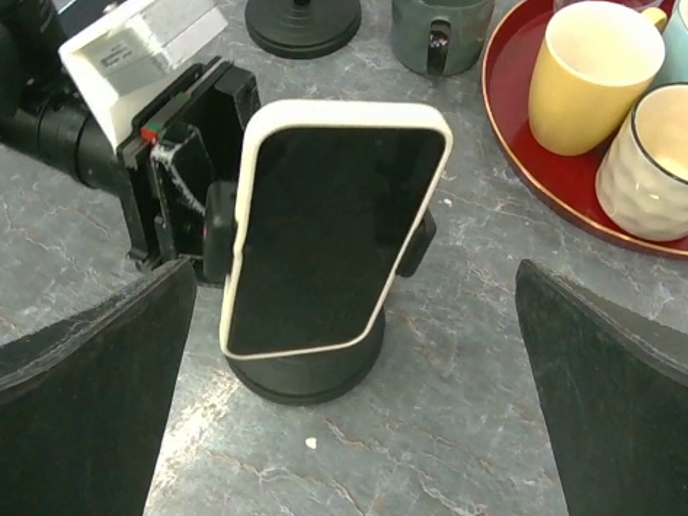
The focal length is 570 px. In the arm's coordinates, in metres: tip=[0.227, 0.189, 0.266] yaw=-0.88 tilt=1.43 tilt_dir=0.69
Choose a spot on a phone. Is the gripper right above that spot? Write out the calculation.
Phone: at (328, 226)
Going straight down, the gripper lands at: (362, 438)
Error right in the picture ≈ -0.013 m
Error up in the picture ≈ 0.051 m
Picture right, in the arm's axes = (cos(yaw), sin(yaw)) = (cos(-0.88), sin(-0.88)) = (0.637, -0.771)
Picture up, in the arm's axes = (-sin(yaw), cos(yaw)) = (0.771, 0.637)
Move = error right * picture right + error up * picture up = -0.013 * (0.637, -0.771) + 0.051 * (0.771, 0.637) = (0.031, 0.043) m
New position = tip + move = (0.227, 0.189) + (0.031, 0.043) = (0.258, 0.232) m
Length of the move = sqrt(0.031^2 + 0.043^2) = 0.053 m
Lined up (within 0.02 m)? 0.053 >= 0.02, so no
